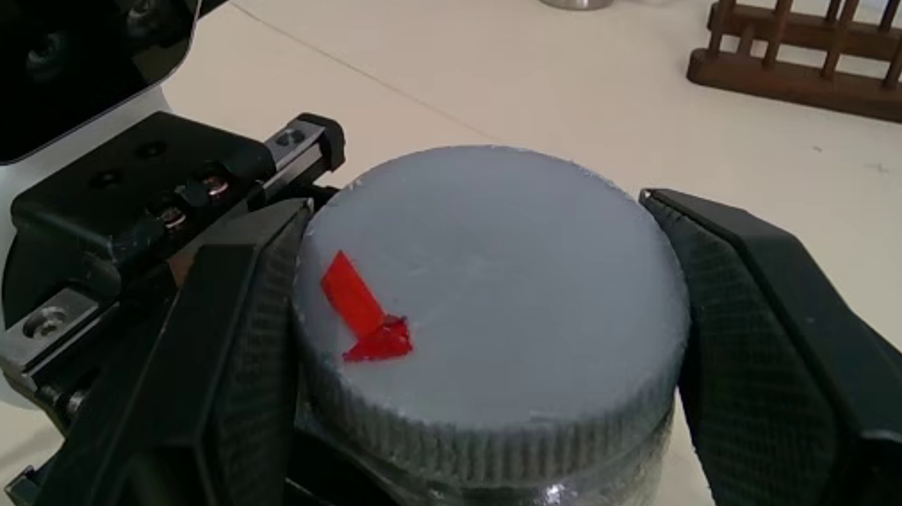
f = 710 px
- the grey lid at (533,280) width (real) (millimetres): 46
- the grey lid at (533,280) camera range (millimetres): 85
